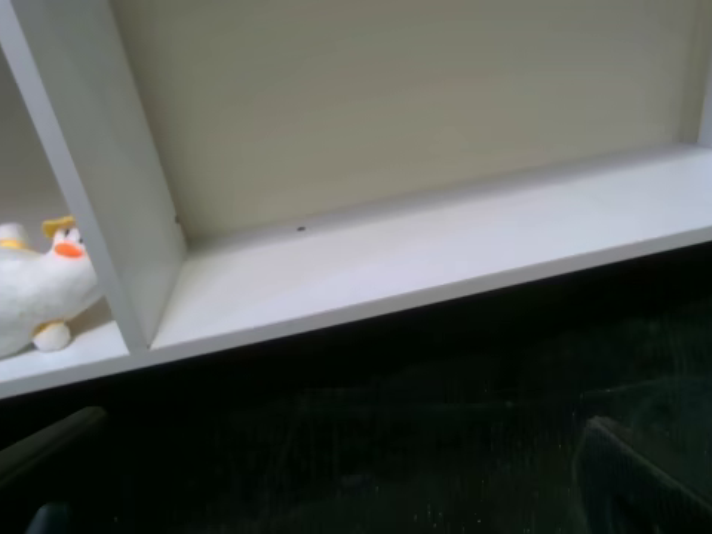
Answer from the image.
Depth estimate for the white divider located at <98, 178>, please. 28.6 cm
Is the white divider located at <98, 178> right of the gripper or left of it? Left
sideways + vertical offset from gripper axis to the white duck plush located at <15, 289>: 21.6 cm to the left and 8.3 cm down
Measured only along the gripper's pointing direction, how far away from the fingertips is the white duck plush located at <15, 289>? 19.0 cm
